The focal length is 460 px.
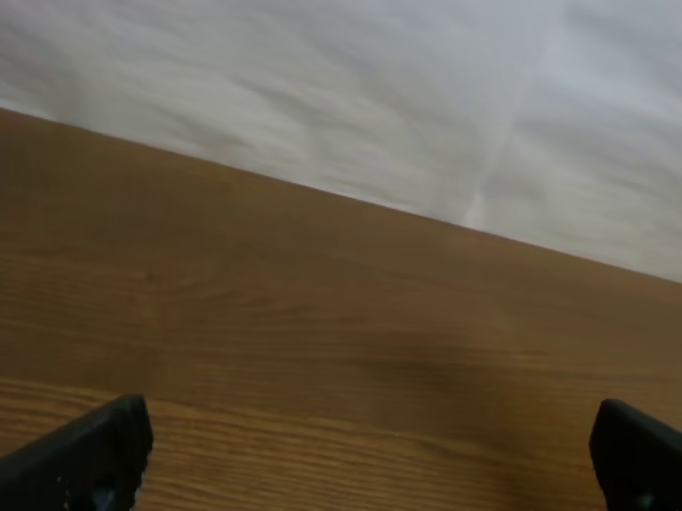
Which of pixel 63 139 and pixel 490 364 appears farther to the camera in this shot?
pixel 63 139

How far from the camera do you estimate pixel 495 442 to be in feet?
1.10

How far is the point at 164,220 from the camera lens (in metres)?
0.46

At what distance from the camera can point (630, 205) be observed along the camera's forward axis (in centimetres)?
65.9

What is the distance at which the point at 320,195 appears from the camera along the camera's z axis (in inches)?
24.40

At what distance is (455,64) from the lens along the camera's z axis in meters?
0.55

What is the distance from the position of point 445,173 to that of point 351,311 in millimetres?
295

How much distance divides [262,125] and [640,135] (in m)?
0.51

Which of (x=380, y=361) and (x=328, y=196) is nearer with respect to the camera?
(x=380, y=361)

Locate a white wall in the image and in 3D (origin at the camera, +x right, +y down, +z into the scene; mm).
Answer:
[490,98], at (191, -200, 575)

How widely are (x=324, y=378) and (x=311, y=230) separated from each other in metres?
0.22

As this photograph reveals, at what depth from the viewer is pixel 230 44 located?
53.7 centimetres

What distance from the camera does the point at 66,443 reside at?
77mm

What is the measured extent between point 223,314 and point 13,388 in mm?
141

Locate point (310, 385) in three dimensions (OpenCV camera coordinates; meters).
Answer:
(-0.022, 0.094, 0.334)

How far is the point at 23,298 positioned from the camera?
33.0 cm

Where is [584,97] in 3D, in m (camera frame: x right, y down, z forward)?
(0.314, -0.204, 0.575)

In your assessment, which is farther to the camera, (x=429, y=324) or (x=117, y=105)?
(x=117, y=105)
